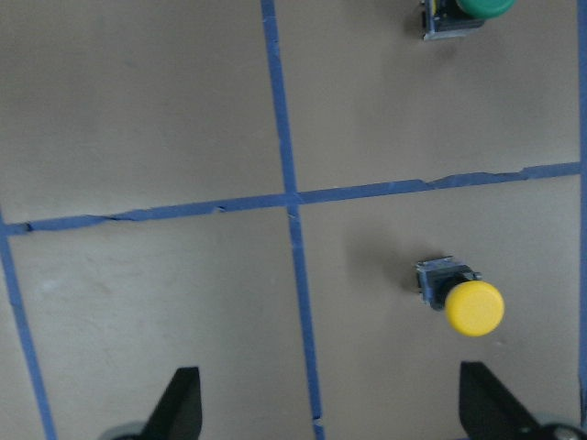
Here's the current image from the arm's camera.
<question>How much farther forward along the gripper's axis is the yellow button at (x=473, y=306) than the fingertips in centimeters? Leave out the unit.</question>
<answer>12.0</answer>
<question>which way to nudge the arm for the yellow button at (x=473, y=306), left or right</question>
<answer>right</answer>
